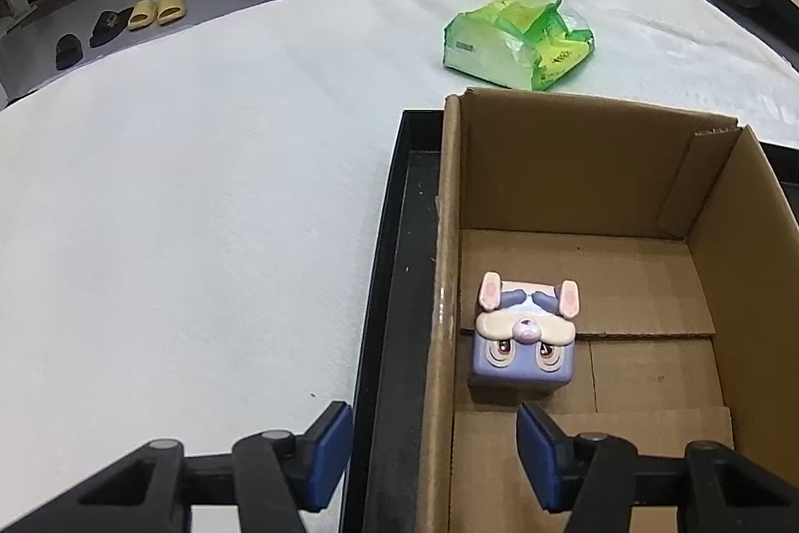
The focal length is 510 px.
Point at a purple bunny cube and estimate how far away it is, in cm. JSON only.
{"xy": [524, 342], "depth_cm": 20.5}
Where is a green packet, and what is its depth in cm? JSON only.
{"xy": [524, 39], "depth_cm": 36.0}
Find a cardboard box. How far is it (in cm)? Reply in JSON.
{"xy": [704, 330], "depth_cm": 24.2}
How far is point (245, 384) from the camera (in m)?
0.25
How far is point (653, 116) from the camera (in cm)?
21.8
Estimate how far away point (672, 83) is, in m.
0.41
